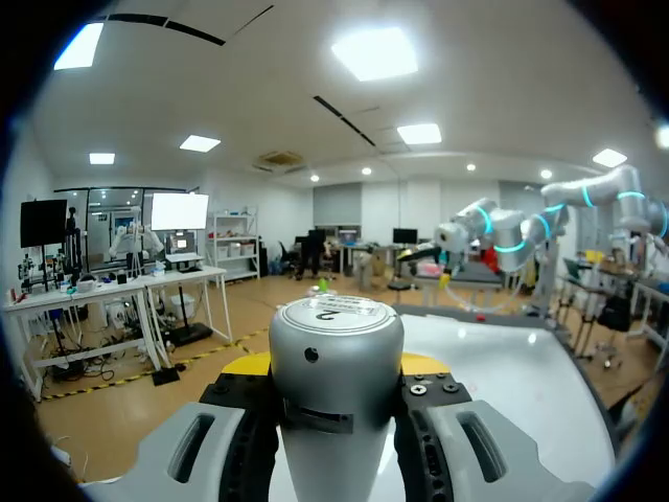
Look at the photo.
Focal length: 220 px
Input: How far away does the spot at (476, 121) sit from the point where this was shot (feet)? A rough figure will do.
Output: 7 feet
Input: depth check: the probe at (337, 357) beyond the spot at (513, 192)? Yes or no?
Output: no
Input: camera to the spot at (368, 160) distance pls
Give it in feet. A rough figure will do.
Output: 13 feet
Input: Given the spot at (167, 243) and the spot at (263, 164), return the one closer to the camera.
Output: the spot at (167, 243)
